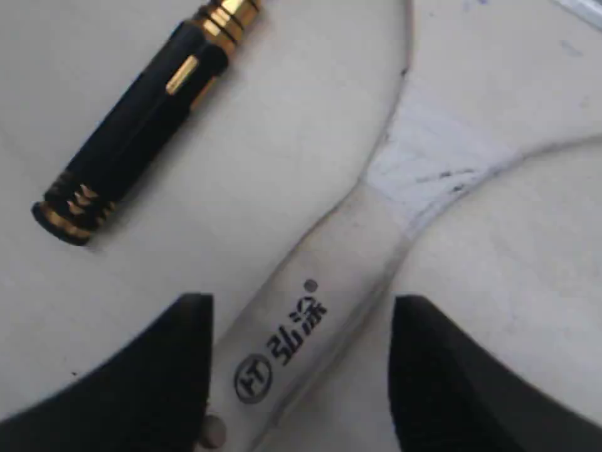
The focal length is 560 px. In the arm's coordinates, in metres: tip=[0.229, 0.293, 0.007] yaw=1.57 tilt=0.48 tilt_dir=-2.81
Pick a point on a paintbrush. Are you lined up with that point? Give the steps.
Paintbrush: pixel (340, 252)
Spot straight below the gripper: (317, 321)
Offset right in the picture ≈ 0.005 m
Offset up in the picture ≈ 0.018 m
Picture right, in the arm's axes = (cos(yaw), sin(yaw)) = (cos(1.57), sin(1.57)) = (0.001, 1.000)
Picture up, in the arm's axes = (-sin(yaw), cos(yaw)) = (-1.000, 0.001)
Move = offset right · picture right + offset up · picture up = 0.005 · (0.001, 1.000) + 0.018 · (-1.000, 0.001) = (-0.018, 0.005) m
New position = tip + move = (0.229, 0.293) + (-0.018, 0.005) = (0.211, 0.298) m
Length of the move = √((-0.018)² + 0.005²) = 0.019 m
Lined up (within 0.02 m)? 0.019 < 0.02, so yes
